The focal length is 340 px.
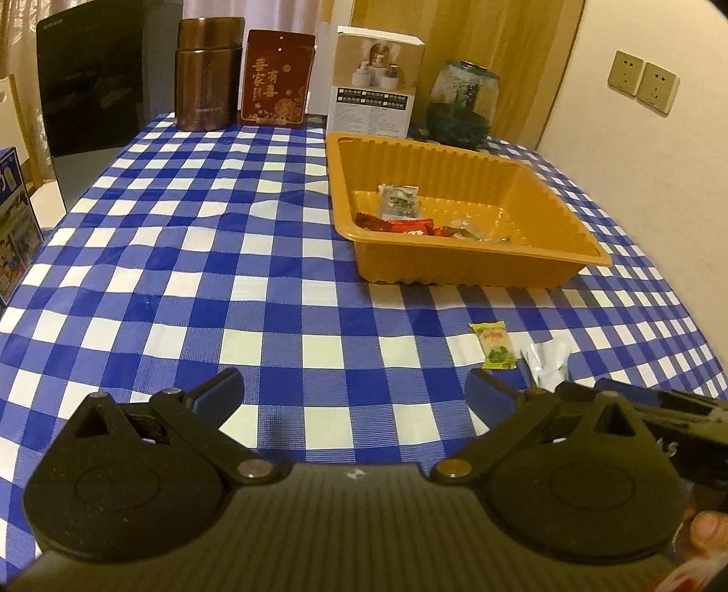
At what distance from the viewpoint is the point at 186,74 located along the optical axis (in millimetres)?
405

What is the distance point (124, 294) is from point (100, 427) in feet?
0.648

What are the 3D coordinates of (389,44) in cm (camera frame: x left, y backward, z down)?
(-5.2, -41.0, -36.4)

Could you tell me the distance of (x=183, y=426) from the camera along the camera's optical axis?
7.0cm

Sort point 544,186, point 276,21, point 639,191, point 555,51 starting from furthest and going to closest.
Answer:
point 276,21 > point 555,51 > point 639,191 > point 544,186

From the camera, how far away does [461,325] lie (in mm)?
270

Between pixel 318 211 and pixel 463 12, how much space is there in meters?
0.544

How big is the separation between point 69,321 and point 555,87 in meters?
0.962

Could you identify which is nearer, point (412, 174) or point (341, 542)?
point (341, 542)

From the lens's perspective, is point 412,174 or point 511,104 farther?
point 511,104

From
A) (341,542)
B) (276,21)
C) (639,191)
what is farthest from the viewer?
(276,21)

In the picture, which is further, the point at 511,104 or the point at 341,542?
the point at 511,104

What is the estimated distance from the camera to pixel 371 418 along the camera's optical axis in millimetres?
200

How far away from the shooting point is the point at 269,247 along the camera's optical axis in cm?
30.0

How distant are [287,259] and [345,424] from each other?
0.155 meters

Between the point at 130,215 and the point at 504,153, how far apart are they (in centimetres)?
68.8

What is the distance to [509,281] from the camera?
0.985ft

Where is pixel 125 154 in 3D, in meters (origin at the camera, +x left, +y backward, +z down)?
(0.340, -0.391, -0.198)

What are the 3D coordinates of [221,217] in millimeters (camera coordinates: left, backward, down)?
(133, -316, -70)

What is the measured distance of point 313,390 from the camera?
0.679 feet

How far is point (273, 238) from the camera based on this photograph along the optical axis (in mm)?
309

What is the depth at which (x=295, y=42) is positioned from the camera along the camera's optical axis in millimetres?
419

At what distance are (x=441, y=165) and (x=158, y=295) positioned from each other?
0.348 metres
